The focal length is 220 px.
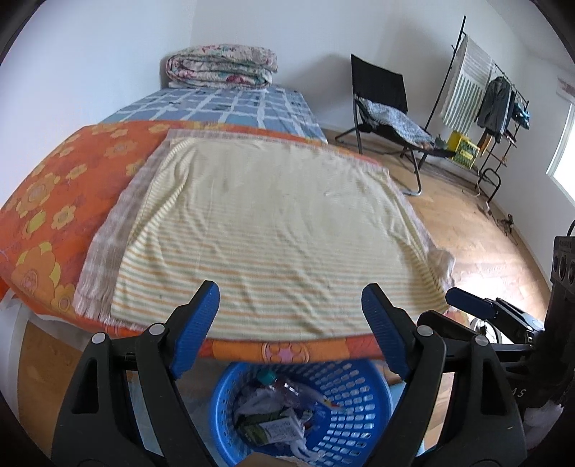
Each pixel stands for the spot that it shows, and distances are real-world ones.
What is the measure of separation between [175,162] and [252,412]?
0.525 metres

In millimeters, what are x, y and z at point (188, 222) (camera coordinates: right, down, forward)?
(-147, -6, 304)

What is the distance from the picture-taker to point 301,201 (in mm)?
406

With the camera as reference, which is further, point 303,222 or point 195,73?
point 195,73

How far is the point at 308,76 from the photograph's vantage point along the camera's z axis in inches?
60.51

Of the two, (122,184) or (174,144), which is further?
(174,144)

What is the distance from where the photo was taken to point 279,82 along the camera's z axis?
5.134ft

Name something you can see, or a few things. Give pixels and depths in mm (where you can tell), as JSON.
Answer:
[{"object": "striped yellow towel", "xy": [259, 230], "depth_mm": 330}, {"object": "folded quilt", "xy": [223, 65], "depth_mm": 1082}, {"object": "black folding chair", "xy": [378, 81], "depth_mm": 1383}, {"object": "orange flowered cover", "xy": [61, 187]}, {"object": "blue perforated basket", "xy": [359, 406], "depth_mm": 266}, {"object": "clothes rack", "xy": [496, 97]}]

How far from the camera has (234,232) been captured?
0.315 m

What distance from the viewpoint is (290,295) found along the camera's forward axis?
10.54 inches

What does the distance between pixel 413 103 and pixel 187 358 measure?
92.71 inches

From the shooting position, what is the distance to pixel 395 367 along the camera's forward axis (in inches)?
2.39

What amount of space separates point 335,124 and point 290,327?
1.969 meters

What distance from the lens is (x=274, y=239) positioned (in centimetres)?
32.4

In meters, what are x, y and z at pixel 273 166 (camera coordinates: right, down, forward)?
(-0.033, -0.131, 0.470)

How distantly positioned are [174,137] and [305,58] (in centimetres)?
154.7

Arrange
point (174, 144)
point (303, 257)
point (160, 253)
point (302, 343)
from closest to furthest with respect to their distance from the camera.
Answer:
point (302, 343)
point (160, 253)
point (303, 257)
point (174, 144)

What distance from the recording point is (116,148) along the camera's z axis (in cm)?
43.1
